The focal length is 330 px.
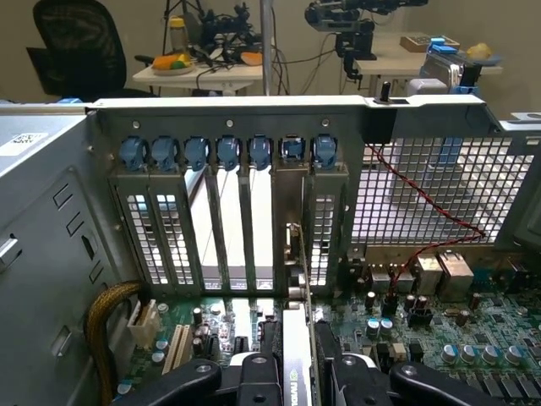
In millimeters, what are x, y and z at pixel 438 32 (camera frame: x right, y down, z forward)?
(1084, -1123, 2118)

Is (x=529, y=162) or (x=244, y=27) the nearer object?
(x=529, y=162)

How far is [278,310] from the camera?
252 millimetres

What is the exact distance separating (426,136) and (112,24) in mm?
2539

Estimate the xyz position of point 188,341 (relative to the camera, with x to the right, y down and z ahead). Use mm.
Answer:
(-54, 89, 219)

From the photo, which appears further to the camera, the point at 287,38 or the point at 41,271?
the point at 287,38

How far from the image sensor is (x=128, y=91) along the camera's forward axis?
7.480 feet

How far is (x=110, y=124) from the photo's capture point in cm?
19.9

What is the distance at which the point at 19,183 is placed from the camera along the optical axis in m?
0.139

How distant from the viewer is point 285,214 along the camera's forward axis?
0.218m

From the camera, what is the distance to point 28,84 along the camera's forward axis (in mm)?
3174

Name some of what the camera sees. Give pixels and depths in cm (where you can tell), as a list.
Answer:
- perforated slot cover (327,228): 22.5 cm
- motherboard (440,337): 22.9 cm
- case (254,106): 18.7 cm
- gpu (303,282)

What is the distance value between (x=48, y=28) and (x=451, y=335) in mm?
2650

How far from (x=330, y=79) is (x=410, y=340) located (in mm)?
2562

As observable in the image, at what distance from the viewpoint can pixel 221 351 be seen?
22.4cm

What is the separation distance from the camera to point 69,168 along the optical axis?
0.172 metres

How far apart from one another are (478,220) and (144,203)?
9.31 inches

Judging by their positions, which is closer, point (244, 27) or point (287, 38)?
point (244, 27)
